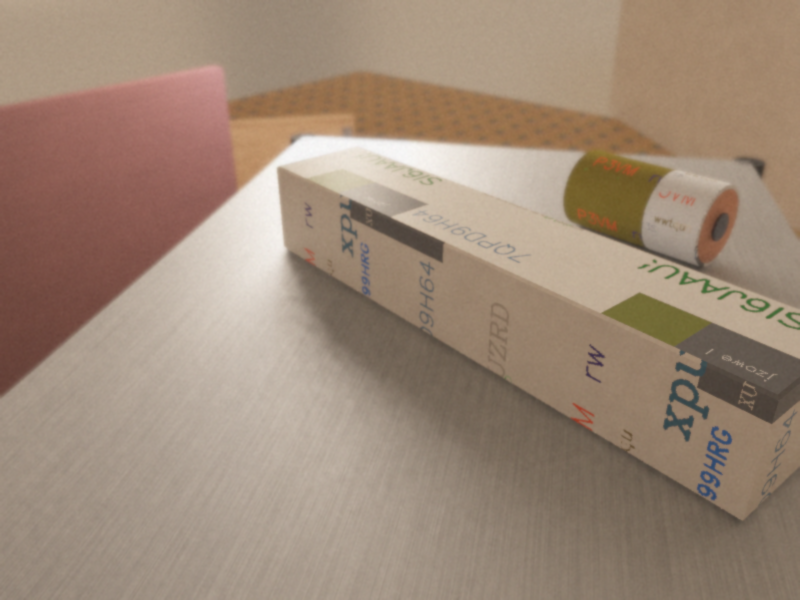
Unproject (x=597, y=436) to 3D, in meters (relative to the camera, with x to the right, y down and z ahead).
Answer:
(0.054, 0.037, 0.197)

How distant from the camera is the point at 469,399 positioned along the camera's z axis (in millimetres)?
212

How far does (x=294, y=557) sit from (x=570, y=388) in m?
0.086

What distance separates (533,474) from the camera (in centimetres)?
18.4

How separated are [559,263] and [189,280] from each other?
0.146 m

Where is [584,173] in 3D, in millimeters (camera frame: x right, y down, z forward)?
(77, -53, 302)

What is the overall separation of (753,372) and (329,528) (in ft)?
0.334

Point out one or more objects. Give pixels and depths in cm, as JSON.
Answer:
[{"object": "box", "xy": [566, 317], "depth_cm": 19.2}]

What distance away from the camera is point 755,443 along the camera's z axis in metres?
0.160

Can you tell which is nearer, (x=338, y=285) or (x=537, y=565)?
(x=537, y=565)

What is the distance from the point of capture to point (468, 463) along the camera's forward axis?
188mm

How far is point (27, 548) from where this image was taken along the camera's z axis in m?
0.165

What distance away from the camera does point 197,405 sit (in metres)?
0.211

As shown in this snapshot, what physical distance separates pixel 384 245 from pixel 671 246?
0.378ft

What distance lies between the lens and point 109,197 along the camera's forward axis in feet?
2.826

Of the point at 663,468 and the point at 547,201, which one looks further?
the point at 547,201

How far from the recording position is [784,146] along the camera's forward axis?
3370 millimetres

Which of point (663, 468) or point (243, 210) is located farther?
point (243, 210)
